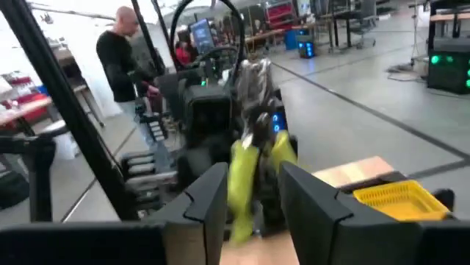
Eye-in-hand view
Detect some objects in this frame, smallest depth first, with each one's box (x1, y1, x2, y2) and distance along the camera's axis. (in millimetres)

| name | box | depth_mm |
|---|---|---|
| yellow plastic basket | [353, 180, 449, 221] | 603 |
| black computer tower | [427, 38, 470, 94] | 2744 |
| computer monitor | [189, 18, 215, 54] | 3114 |
| red storage bin | [1, 93, 47, 129] | 4217 |
| office chair | [350, 0, 377, 49] | 5275 |
| red storage bin | [267, 2, 295, 29] | 5653 |
| black computer tower | [297, 29, 314, 59] | 6035 |
| blue bin | [284, 29, 297, 50] | 6082 |

